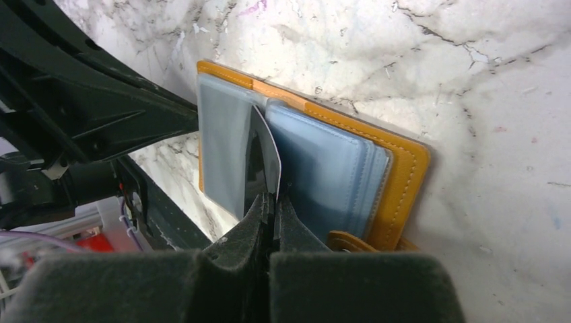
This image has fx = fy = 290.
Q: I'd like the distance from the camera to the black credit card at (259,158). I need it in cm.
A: Roughly 15.9 centimetres.
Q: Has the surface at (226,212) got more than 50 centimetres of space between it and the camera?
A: No.
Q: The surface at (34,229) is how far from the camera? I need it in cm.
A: Around 63.3 centimetres.
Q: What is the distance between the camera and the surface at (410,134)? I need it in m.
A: It's about 0.107 metres away.
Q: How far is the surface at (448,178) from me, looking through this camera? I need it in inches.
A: Close to 4.0 inches.
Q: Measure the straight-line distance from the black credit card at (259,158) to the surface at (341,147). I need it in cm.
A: Just about 5.4 centimetres.
